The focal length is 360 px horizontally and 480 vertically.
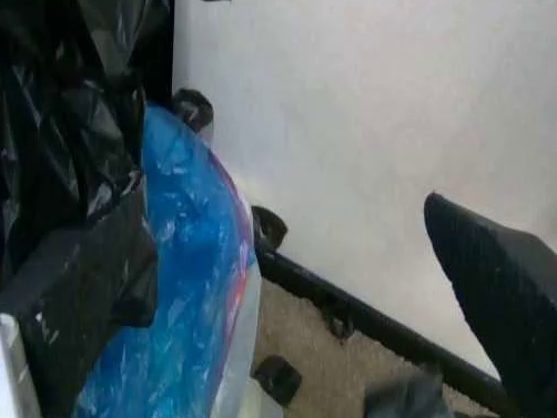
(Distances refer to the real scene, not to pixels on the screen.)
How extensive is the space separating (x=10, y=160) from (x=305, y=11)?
0.284m

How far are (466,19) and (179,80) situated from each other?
0.328 metres

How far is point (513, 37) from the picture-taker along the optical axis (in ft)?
1.074

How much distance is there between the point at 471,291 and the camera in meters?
0.106

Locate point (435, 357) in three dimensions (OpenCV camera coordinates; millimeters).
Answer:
(237, 169, 563)

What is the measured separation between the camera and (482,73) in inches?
13.78

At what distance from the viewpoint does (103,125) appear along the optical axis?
11.40 inches

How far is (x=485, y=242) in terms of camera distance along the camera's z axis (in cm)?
10.0

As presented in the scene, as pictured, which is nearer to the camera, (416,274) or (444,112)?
(444,112)

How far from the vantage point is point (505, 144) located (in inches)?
14.83

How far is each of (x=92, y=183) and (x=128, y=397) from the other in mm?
158

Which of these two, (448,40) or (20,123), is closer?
(20,123)

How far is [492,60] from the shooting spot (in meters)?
0.341

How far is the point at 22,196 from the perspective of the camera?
0.254 m

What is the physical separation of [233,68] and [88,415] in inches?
12.34

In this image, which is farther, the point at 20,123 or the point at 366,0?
the point at 366,0

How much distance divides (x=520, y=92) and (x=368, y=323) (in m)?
0.322

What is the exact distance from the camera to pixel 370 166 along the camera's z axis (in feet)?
1.446

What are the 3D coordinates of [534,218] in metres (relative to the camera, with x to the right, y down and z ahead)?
(0.277, 0.008, 0.408)

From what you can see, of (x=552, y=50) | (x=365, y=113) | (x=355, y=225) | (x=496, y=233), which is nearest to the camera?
(x=496, y=233)

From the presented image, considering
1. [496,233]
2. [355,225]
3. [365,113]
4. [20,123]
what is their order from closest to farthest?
1. [496,233]
2. [20,123]
3. [365,113]
4. [355,225]

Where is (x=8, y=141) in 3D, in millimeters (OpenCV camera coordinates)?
(-197, -37, 246)

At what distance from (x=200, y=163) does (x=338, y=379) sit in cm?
32.4
